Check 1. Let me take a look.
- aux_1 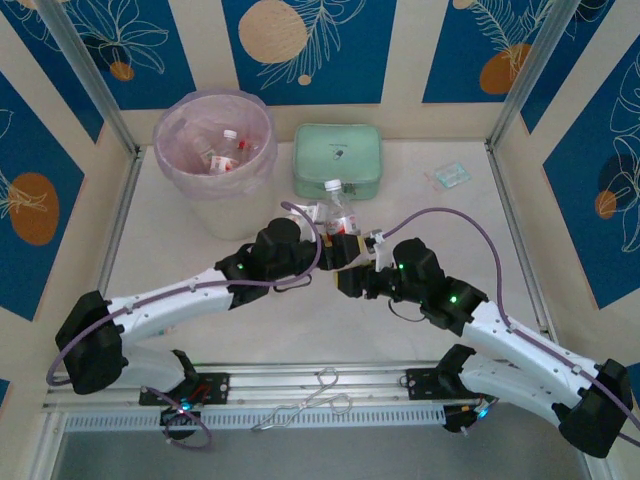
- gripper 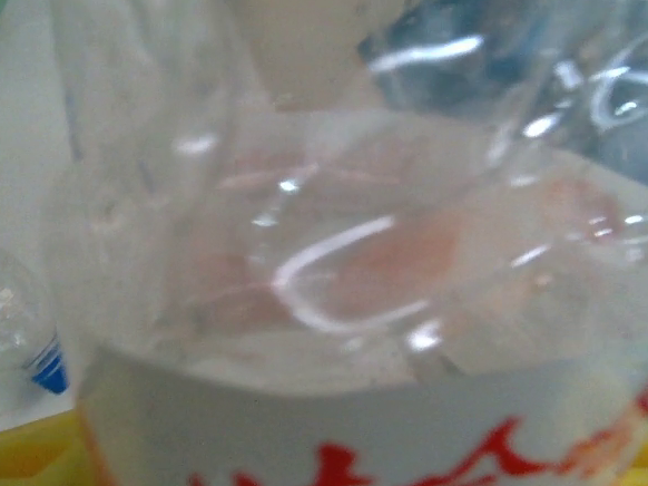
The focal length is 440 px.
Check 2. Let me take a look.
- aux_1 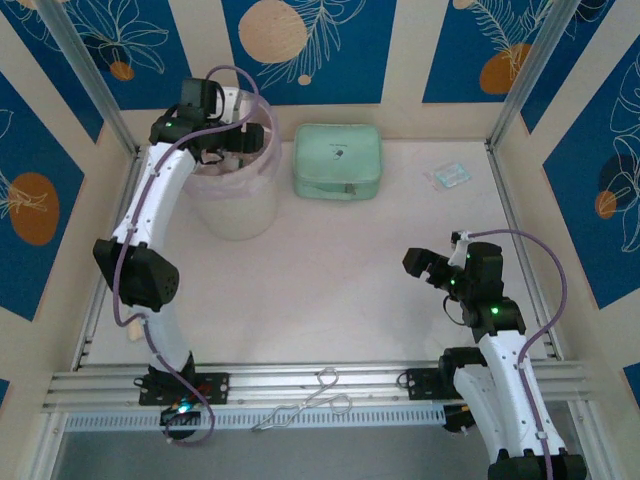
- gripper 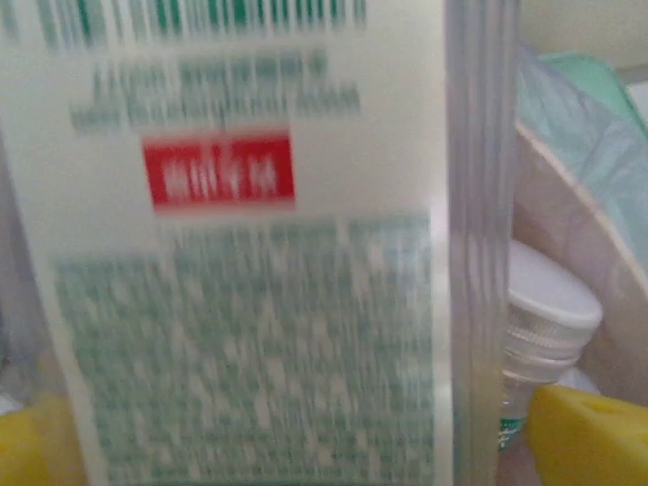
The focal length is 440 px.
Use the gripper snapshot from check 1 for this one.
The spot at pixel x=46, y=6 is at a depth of 0.40 metres.
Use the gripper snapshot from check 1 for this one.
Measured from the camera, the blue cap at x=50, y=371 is 0.24 metres away.
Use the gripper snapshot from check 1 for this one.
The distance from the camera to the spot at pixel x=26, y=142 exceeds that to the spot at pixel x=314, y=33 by 0.08 metres.
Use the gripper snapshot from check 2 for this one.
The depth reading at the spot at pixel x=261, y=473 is 0.06 metres.
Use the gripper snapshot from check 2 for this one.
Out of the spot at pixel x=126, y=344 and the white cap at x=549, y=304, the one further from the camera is the white cap at x=549, y=304.
